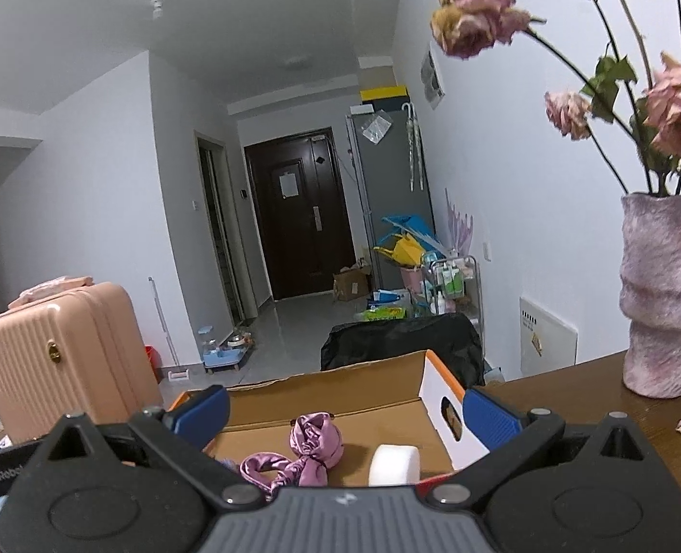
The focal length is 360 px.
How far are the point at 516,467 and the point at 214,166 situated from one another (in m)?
4.177

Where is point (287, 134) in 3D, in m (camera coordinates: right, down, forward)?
(-0.695, -1.858, 4.412)

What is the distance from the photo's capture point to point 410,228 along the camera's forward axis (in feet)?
7.887

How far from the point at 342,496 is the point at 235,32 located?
3.274 meters

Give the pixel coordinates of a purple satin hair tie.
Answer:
(306, 452)

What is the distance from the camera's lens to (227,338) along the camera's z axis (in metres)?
3.075

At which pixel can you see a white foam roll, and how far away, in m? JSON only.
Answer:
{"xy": [393, 464], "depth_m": 0.253}

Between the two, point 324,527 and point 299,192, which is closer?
point 324,527

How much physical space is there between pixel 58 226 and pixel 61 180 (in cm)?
41.8

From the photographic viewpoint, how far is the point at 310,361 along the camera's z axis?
2.594 m

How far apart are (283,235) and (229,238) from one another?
98.4cm

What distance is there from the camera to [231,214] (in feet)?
12.563

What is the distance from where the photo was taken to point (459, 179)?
1.866 metres

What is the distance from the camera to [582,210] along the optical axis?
76.7 cm

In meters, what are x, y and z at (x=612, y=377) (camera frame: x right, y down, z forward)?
(0.367, 0.128, 0.367)

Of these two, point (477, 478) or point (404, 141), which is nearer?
point (477, 478)

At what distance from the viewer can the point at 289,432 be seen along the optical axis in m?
0.425

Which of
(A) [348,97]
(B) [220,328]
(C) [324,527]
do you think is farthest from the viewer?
(A) [348,97]

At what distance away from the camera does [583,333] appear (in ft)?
2.734
